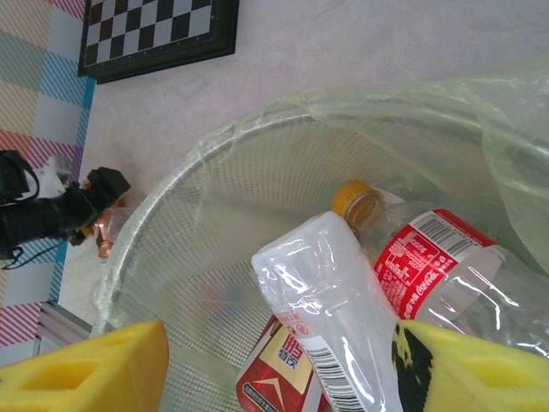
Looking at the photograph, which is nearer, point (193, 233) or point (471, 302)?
point (471, 302)

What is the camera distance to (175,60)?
578mm

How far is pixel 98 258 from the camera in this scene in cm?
66.8

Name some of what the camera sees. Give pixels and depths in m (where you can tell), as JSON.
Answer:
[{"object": "bin", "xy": [171, 184], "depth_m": 0.173}, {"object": "clear crumpled bottle", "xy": [335, 304]}]

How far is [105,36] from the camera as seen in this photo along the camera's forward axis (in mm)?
641

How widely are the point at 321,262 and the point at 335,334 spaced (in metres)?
0.032

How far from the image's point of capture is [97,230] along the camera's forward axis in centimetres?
62.0

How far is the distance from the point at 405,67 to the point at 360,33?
7.6 cm

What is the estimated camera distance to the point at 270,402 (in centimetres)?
23.2

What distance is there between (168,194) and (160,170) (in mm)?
445

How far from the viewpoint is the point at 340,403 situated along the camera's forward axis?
15.7cm

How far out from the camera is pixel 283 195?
0.699 ft

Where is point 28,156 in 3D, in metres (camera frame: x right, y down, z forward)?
(-0.491, -0.099, 0.688)

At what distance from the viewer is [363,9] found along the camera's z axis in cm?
42.8

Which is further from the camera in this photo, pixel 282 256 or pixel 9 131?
pixel 9 131

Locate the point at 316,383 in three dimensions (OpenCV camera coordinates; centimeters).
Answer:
(2.7, 11.6, 22.6)

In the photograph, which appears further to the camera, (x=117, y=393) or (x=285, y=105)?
(x=285, y=105)

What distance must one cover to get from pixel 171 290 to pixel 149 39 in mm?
501
